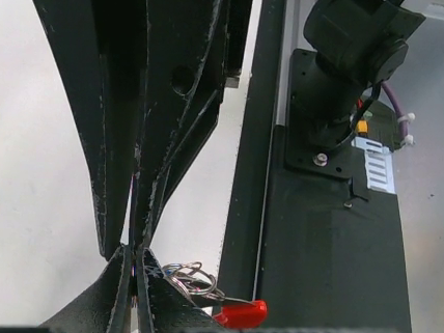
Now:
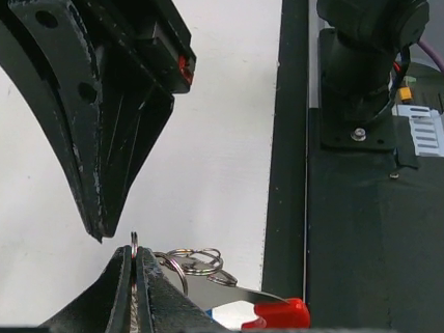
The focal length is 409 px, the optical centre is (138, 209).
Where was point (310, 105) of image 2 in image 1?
[277, 122]
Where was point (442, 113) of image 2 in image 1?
[393, 151]
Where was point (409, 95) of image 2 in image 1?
[365, 129]
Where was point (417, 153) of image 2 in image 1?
[369, 186]
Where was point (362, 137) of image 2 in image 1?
[323, 162]
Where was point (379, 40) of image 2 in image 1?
[356, 73]
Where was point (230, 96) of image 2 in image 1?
hidden
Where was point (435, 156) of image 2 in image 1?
[383, 191]
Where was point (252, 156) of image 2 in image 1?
[217, 163]
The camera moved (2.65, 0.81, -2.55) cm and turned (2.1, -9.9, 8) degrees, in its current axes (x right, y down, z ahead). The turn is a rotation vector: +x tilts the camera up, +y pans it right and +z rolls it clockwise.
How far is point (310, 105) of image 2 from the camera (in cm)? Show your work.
Match in image 1: (277, 122)
Lens distortion: small
Corrected for the turn = (277, 122) rotated by (-2.1, 9.9, -8) degrees = (346, 107)
Shift in x = 346 − 310 = 36 px
Pixels from centre = 346 − 138 = 208 px
Depth = (focal length × move right − pixels from centre × move ahead) ÷ shift = (409 × 2.65 − 208 × (-2.55)) ÷ 36 = (1083.85 − (-530.4)) ÷ 36 = 1614.25 ÷ 36 = 44.8 cm
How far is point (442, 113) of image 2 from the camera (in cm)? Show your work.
Match in image 1: (393, 151)
Lens distortion: too large to triangulate
Estimated depth ≈ 42.3 cm
